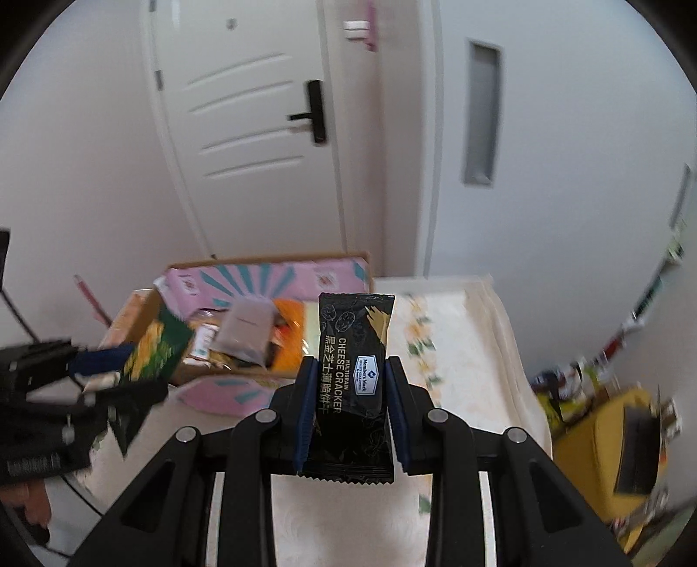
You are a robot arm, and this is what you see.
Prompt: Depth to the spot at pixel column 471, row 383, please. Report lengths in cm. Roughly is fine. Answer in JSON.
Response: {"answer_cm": 29}

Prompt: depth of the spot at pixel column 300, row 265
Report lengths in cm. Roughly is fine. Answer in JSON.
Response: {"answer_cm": 33}

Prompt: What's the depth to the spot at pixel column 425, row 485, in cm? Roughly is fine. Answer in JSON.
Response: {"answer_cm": 21}

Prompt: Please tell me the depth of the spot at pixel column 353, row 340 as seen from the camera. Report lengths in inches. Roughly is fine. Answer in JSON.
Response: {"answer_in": 5}

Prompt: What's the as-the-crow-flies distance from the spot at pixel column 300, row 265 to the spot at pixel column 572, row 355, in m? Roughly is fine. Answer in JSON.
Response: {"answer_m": 0.87}

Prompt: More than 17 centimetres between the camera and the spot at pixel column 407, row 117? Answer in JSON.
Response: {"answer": true}

